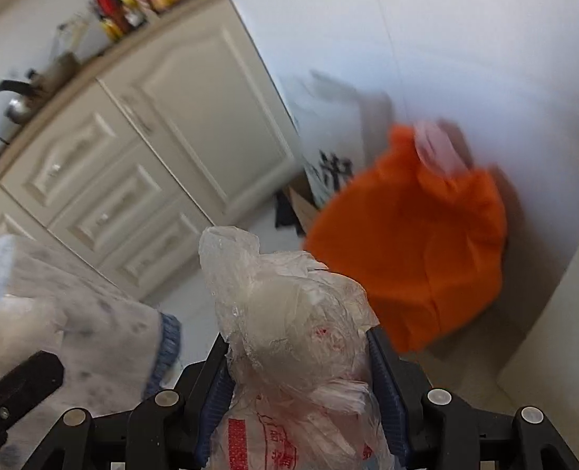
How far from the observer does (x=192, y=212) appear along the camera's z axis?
41.19 inches

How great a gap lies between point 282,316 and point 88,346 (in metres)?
0.306

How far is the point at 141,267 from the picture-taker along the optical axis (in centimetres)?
104.3

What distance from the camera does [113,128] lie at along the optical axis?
76.6cm

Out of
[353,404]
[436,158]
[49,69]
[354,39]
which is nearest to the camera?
[353,404]

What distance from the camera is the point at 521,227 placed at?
45.2cm

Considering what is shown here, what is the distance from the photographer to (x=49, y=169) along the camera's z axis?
0.712 m

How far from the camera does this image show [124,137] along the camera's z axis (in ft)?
2.614

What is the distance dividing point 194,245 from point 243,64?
0.627 meters

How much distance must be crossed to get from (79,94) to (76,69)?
298mm

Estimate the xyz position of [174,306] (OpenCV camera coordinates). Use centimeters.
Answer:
(-42.2, 25.6, 111.9)

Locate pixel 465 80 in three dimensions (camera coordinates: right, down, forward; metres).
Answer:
(0.242, -0.219, 0.369)

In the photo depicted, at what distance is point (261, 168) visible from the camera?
110.0 centimetres

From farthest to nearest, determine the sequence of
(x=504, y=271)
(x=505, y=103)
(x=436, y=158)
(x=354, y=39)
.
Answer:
(x=504, y=271) → (x=354, y=39) → (x=436, y=158) → (x=505, y=103)

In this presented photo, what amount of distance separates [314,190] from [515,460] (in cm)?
80.2

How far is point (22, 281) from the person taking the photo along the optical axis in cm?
24.7

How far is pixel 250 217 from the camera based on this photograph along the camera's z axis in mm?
1194

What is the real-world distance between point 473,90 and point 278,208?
873mm

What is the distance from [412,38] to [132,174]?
80.2cm

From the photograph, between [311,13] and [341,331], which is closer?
[341,331]

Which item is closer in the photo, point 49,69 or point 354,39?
point 354,39

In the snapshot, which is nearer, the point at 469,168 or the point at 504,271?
the point at 469,168

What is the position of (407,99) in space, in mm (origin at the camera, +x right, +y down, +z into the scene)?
(203, -238, 507)
